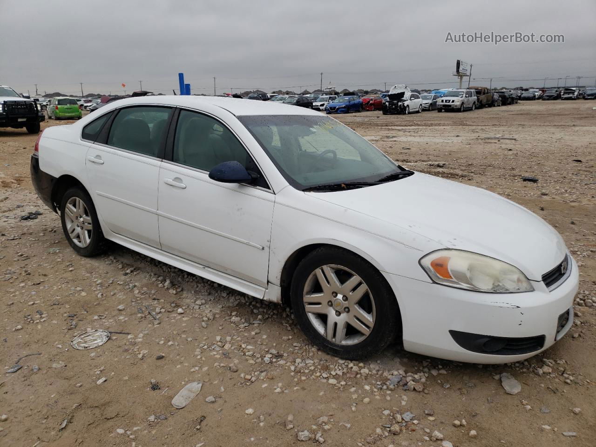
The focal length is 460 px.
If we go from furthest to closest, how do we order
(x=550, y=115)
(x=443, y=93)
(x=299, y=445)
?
(x=443, y=93) → (x=550, y=115) → (x=299, y=445)

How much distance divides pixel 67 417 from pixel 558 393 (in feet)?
8.89

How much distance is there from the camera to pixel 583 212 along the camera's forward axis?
6141mm

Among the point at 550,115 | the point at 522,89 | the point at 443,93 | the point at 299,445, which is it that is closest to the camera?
the point at 299,445

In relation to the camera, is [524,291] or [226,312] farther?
[226,312]

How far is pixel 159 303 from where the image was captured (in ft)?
12.0

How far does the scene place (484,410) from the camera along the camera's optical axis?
2.47 metres

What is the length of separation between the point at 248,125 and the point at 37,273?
8.14 feet

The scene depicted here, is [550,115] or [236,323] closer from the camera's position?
[236,323]

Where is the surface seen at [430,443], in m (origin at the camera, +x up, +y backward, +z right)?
(-1.08, -2.24, 0.65)

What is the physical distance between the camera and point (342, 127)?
13.6 ft

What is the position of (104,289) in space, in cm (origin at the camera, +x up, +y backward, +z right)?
(-56, -388, -165)

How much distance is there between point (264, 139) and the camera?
3281 mm

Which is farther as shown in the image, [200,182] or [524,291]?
[200,182]

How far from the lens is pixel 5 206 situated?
21.6 ft

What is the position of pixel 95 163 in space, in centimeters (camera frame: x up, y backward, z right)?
(54, -407, -181)

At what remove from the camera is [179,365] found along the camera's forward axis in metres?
2.88

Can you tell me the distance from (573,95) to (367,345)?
59.7 metres

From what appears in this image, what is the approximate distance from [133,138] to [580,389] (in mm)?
3727

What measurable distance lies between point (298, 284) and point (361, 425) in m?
0.93

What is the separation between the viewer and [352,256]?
8.80 ft

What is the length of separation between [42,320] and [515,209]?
358 cm

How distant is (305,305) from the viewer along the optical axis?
295 cm
